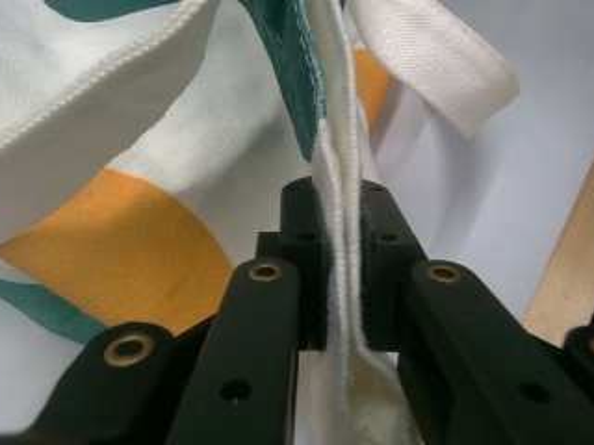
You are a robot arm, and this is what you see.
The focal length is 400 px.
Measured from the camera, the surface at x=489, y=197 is 18.5cm away.
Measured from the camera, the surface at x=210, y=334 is 6.1cm away.
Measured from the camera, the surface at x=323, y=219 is 9.6cm away.
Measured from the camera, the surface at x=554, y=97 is 20.9cm away.
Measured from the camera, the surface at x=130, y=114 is 9.2cm away.
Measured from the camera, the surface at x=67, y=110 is 8.1cm away.
